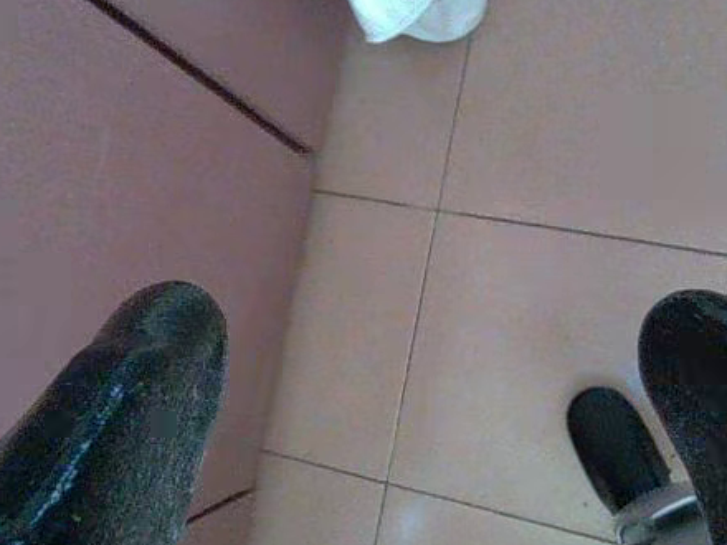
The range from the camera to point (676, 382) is 9.1 centimetres.
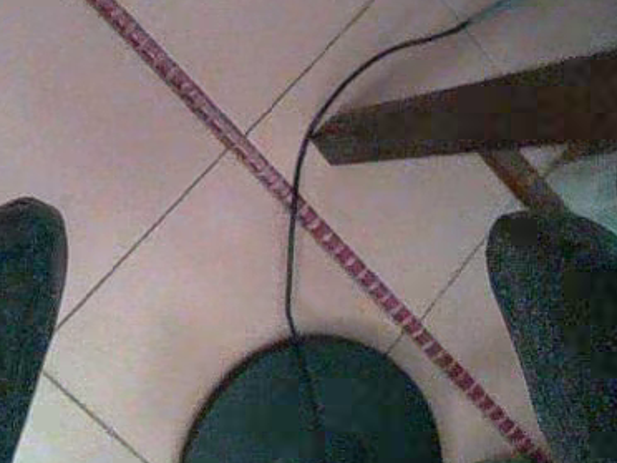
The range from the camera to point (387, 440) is 79.0 centimetres.
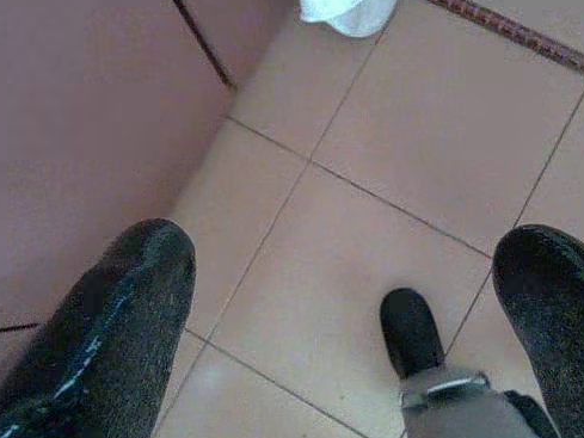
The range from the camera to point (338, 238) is 67.5 centimetres.
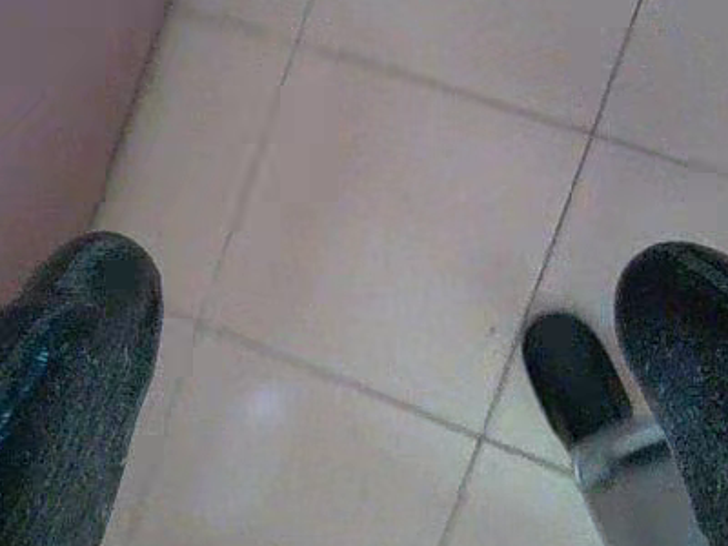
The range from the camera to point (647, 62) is 64.2 centimetres.
